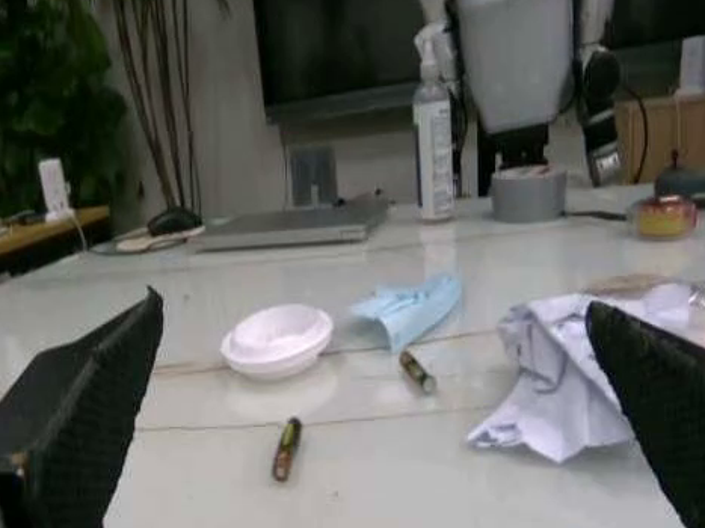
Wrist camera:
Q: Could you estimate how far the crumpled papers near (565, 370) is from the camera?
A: The crumpled papers near (565, 370) sits about 0.277 m away.
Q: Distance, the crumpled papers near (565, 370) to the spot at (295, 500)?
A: Looks like 0.158 m.
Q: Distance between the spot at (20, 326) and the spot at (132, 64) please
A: It's about 2.202 m.
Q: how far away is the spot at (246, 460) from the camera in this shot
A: The camera is 0.286 m from the spot at (246, 460).
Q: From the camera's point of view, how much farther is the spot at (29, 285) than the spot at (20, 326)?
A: 0.173 m farther.
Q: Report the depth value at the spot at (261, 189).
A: Approximately 2.764 m.
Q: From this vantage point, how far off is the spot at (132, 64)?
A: It's 2.479 m away.
